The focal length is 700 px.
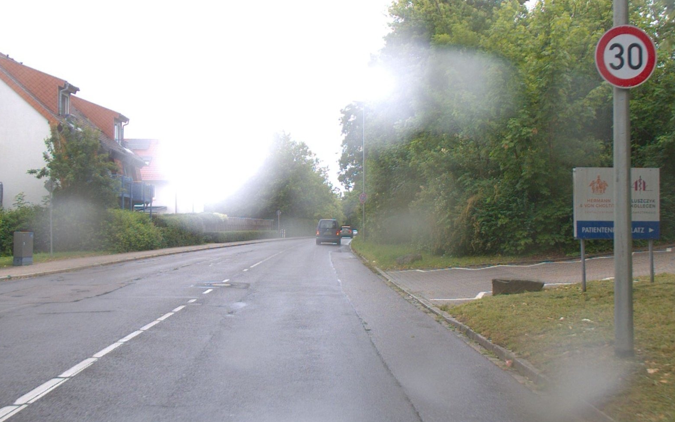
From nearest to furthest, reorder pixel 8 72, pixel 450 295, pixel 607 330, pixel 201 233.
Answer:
pixel 607 330 → pixel 450 295 → pixel 8 72 → pixel 201 233

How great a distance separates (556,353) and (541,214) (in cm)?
1415

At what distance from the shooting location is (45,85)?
38.2 meters

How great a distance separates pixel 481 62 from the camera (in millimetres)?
23471

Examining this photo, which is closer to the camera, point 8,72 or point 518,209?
point 518,209

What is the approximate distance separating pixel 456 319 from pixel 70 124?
32.7 meters

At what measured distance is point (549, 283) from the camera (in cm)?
1522

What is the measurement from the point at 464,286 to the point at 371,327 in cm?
634

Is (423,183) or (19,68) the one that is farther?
(19,68)

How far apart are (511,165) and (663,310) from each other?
11440 mm

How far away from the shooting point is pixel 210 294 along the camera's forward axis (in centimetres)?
1457

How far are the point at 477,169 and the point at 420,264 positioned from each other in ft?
14.3

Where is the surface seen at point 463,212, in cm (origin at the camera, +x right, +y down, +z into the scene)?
(408, 4, 2278)

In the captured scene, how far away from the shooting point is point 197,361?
25.5ft

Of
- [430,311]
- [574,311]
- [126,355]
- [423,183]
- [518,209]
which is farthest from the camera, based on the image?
[423,183]

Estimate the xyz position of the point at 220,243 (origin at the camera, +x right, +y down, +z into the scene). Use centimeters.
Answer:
(-919, 243, 5483)

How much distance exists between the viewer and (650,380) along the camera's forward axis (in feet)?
19.8

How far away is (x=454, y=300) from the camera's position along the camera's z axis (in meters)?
13.9

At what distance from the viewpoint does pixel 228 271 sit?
21.5 m

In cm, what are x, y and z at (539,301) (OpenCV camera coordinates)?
(333, 142, 1160)

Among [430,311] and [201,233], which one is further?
[201,233]

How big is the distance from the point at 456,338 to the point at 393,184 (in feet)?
89.3

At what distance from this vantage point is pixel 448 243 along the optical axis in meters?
23.5
